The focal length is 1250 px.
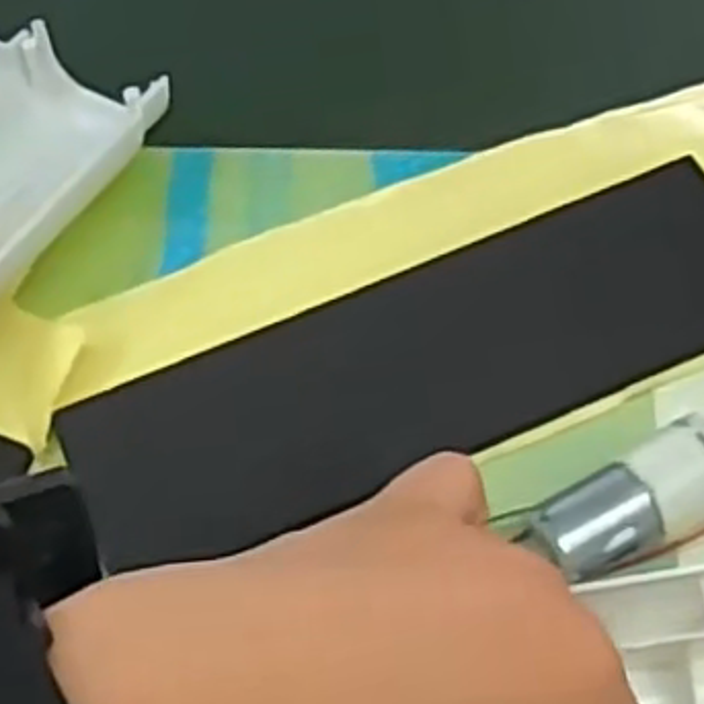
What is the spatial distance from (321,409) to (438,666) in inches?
8.82

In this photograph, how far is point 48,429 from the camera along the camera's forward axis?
1.190ft

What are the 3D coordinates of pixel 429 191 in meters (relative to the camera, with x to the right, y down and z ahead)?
(0.025, -0.052, 0.402)

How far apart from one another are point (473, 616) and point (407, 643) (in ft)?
0.053

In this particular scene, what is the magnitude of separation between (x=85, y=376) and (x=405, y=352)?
0.439ft

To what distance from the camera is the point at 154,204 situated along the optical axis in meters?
0.405

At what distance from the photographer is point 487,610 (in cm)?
24.7

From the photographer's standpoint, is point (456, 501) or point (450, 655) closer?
point (450, 655)

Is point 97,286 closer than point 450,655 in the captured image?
No

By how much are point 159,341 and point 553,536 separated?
12.9 centimetres

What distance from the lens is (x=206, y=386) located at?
0.440m

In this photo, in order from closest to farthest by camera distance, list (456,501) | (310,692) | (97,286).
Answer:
1. (310,692)
2. (456,501)
3. (97,286)

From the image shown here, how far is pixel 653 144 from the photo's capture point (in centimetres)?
41.1

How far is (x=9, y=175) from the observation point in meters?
0.395

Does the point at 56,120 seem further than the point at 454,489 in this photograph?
Yes

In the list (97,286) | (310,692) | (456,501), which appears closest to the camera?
(310,692)

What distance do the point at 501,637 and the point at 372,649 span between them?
0.090 feet

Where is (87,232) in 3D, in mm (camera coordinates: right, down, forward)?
(-86, -39, 397)

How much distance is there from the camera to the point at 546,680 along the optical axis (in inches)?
9.68

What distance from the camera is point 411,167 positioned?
42.0cm

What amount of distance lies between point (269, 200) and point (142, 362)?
0.074 meters

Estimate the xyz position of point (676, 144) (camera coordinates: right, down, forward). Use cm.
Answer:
(10.5, -6.8, 41.0)

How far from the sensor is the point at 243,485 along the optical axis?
0.451 meters
